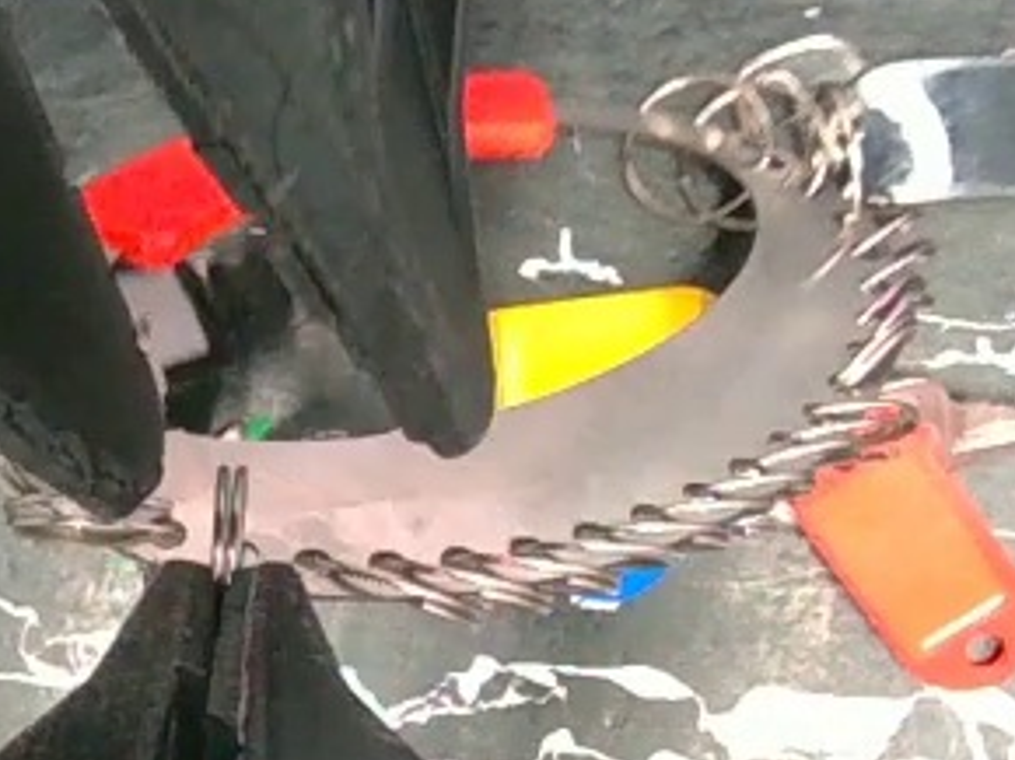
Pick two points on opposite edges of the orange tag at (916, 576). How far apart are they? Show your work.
Physical size ≈ 2.2 cm
Edge pixels: (861, 611), (988, 531)
Size in the image = √((988 - 861)² + (611 - 531)²) = 150 px
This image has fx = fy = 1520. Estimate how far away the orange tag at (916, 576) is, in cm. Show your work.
Distance from the camera = focal length × physical size / size in the image = 1520 × 2.2 / 150 = 22.3 cm
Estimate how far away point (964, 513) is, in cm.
22.3
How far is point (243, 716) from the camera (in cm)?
10.0
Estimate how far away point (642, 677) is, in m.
0.246
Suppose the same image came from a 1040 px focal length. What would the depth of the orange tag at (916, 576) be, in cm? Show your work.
Distance from the camera = focal length × physical size / size in the image = 1040 × 2.2 / 150 = 15.3 cm
